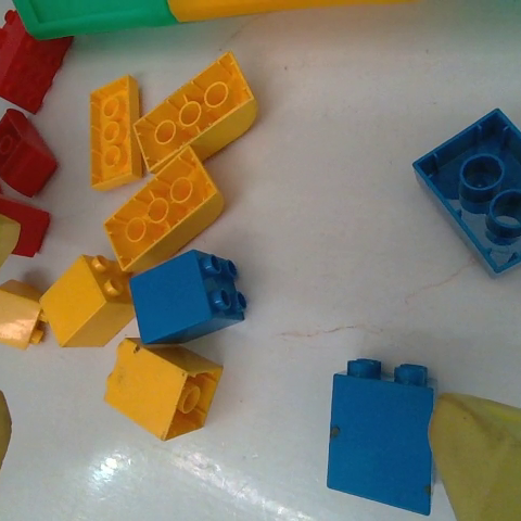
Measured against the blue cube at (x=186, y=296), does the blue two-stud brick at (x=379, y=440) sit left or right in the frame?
Right.
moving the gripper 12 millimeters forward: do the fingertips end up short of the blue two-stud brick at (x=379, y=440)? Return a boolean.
True
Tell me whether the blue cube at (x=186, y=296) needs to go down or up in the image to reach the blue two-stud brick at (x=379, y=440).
Down.
